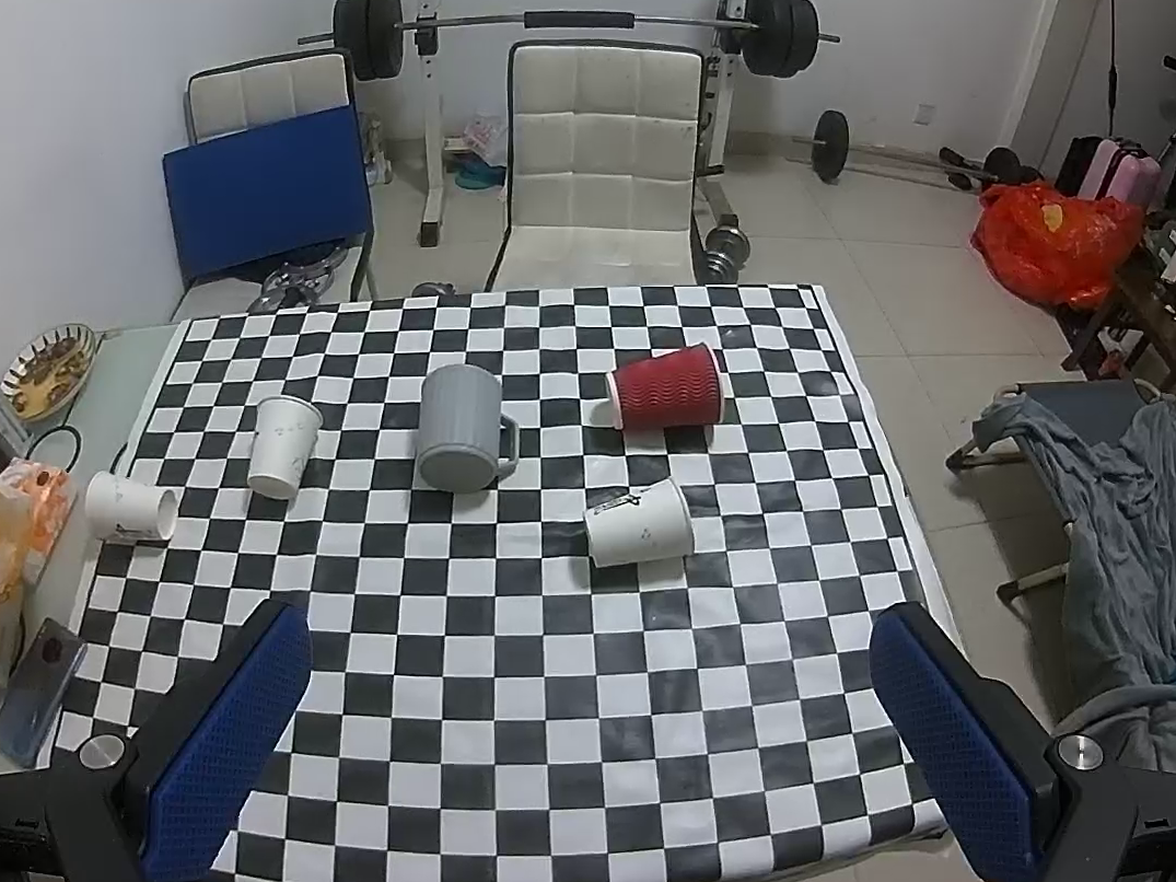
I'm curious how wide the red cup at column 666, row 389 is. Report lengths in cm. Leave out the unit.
8
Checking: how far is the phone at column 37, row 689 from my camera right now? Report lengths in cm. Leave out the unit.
47
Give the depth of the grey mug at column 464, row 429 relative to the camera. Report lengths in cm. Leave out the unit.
62
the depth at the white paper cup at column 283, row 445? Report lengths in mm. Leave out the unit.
625
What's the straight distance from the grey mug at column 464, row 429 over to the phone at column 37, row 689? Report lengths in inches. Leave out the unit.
21
